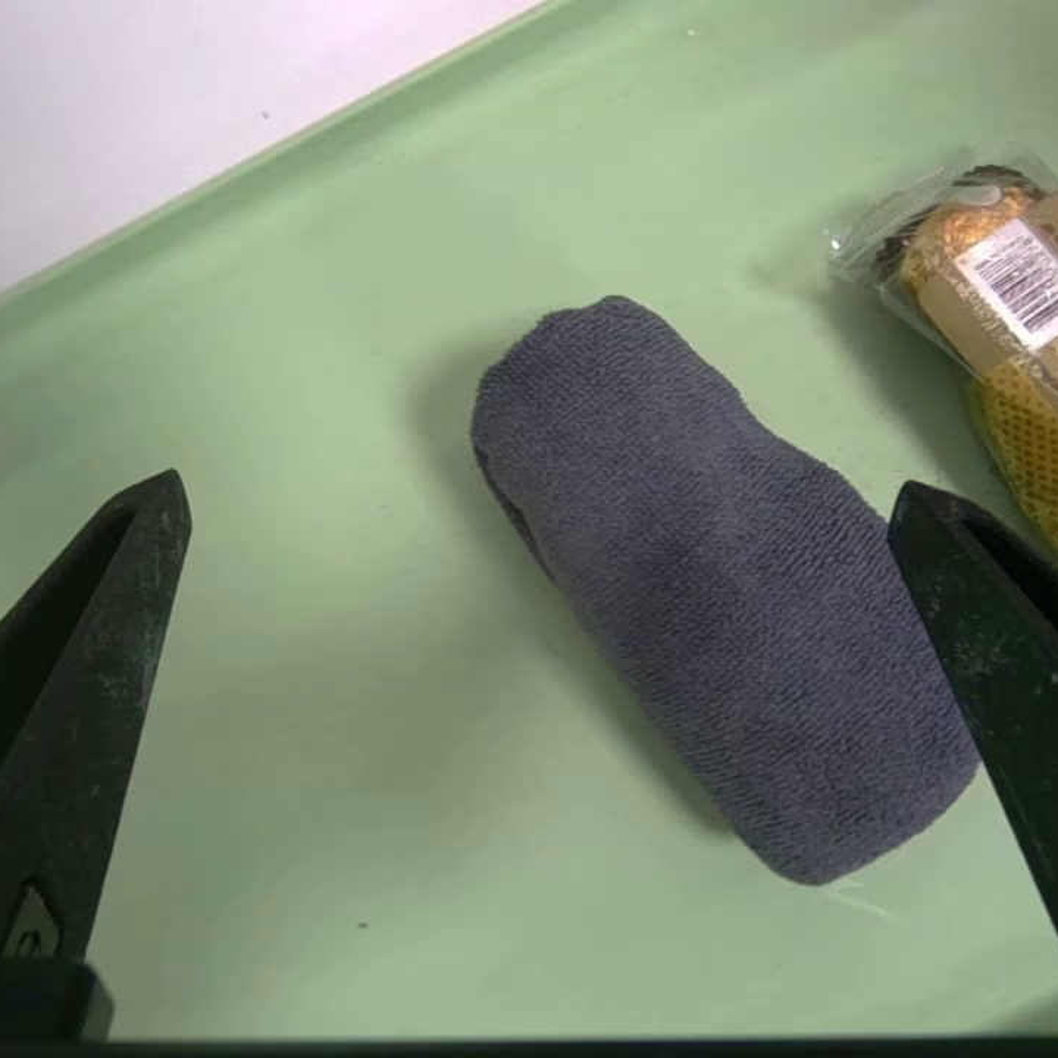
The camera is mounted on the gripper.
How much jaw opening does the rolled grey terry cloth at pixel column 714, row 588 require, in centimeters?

6.0

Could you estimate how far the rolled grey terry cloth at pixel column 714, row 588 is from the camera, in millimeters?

177

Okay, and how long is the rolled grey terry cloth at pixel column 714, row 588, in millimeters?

120

